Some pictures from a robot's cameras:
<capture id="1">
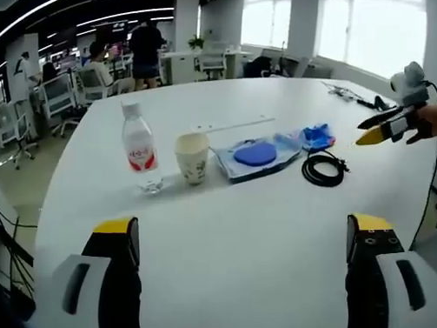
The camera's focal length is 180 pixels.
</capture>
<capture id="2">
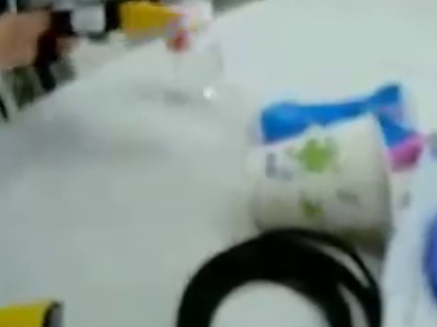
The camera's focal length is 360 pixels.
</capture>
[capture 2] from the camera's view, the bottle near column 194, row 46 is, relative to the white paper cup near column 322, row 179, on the left.
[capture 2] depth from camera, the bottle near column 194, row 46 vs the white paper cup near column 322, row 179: farther
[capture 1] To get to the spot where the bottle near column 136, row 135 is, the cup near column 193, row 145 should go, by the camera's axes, 67mm to the left, 18mm up and 108mm back.
